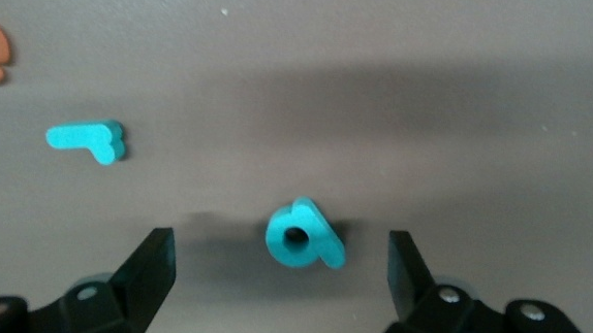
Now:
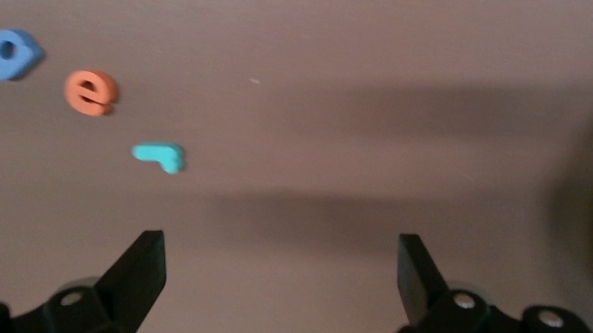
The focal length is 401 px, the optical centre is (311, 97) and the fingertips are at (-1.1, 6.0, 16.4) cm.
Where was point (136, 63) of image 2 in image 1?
[38, 1]
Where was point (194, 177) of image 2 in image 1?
[145, 169]
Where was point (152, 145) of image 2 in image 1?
[75, 125]
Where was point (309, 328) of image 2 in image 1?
out of view
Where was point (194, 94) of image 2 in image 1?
[133, 41]
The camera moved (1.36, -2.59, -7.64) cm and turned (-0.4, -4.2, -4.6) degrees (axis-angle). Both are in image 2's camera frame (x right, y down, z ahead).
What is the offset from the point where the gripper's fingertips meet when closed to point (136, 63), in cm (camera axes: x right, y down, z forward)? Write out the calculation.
Match in image 1: (38, 1)
Lens distortion: small
With the camera's turn undone = (38, 1) rotated by (0.4, 4.2, 4.6) degrees = (87, -17)
Parallax in y = -17 - 63 = -80 px
Pixels from centre = -17 - 97 = -114 px
Depth = (focal length * move down - pixels from centre * move ahead) / parallax = (401 * (-2.59) - (-114) * (-7.64)) / (-80) = (-1038.59 - 870.96) / (-80) = -1909.55 / (-80) = 23.9 cm
Right of the camera = (x - centre x) * depth / focal length = (136 - 311) * 23.9 / 401 = -10.4 cm
Down from the camera = (y - centre y) * depth / focal length = (63 - 97) * 23.9 / 401 = -2.0 cm
Offset = (right, down, depth) - fingertips = (-10.4, -2.0, 23.9) - (-1.1, 6.0, 16.4) = (-9.3, -8.0, 7.5) cm
Between the fingers? no
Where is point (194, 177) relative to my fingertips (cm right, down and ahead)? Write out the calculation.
Match in image 1: (145, 169)
Lens distortion: small
With the camera's turn undone = (145, 169) rotated by (0.4, 4.2, 4.6) degrees = (174, 152)
Parallax in y = 152 - 177 = -25 px
Pixels from centre = 152 - 97 = 55 px
Depth = (focal length * move down - pixels from centre * move ahead) / parallax = (401 * (-2.59) - 55 * (-7.64)) / (-25) = (-1038.59 - (-420.2)) / (-25) = -618.39 / (-25) = 24.7 cm
Right of the camera = (x - centre x) * depth / focal length = (194 - 311) * 24.7 / 401 = -7.2 cm
Down from the camera = (y - centre y) * depth / focal length = (177 - 97) * 24.7 / 401 = 4.9 cm
Offset = (right, down, depth) - fingertips = (-7.2, 4.9, 24.7) - (-1.1, 6.0, 16.4) = (-6.1, -1.1, 8.3) cm
Between the fingers? no
